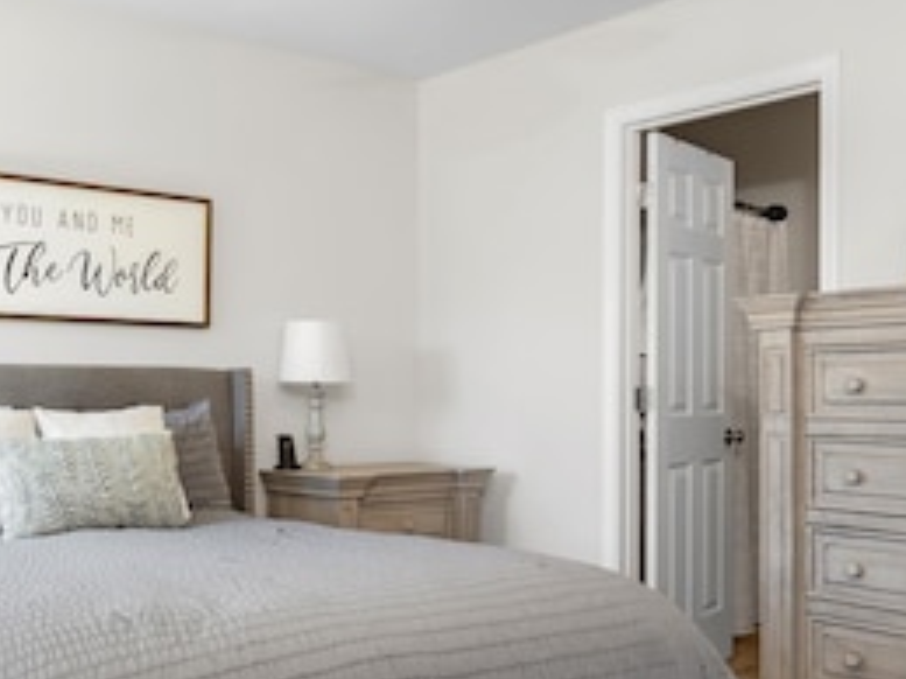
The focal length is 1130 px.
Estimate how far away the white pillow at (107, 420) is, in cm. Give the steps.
Edge pixels: (36, 424), (165, 420)
True size ≈ 39.2 cm
Size in pixels = √((165 − 36)² + (424 − 420)²) = 129 px
Distance = focal length × true size / size in pixels = 1130 × 39.2 / 129 = 343.4 cm
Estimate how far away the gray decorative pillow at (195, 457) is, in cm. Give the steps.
Edge pixels: (186, 404), (214, 512)
True size ≈ 36.0 cm
Size in pixels = √((214 − 186)² + (512 − 404)²) = 112 px
Distance = focal length × true size / size in pixels = 1130 × 36.0 / 112 = 363.2 cm
